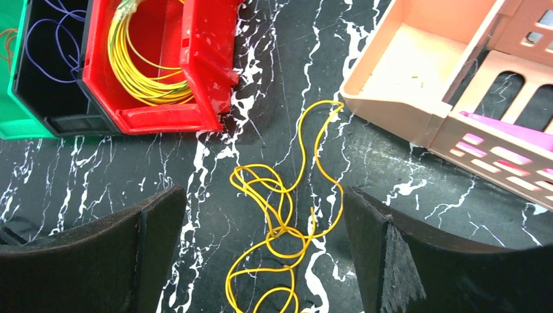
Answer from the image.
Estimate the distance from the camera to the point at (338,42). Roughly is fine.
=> 0.25 m.
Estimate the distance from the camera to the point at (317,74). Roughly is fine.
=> 0.25 m.
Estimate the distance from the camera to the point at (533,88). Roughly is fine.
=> 0.18 m.
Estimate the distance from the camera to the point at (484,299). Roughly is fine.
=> 0.05 m.
